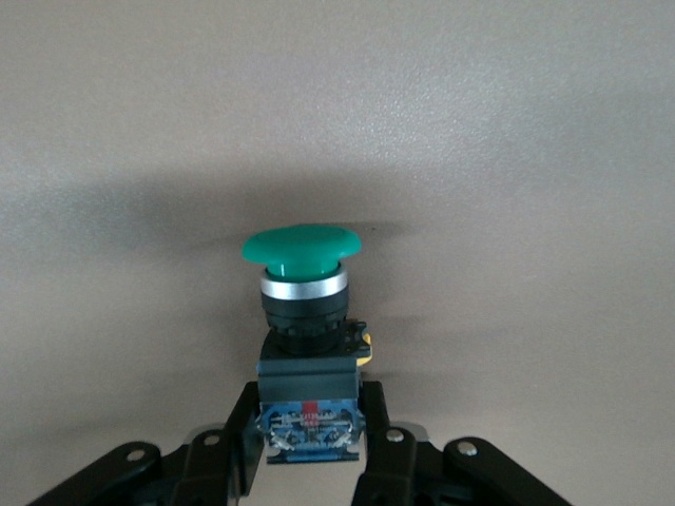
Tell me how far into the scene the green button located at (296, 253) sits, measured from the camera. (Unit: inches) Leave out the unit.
5.1
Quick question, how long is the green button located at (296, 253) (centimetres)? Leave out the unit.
3.7
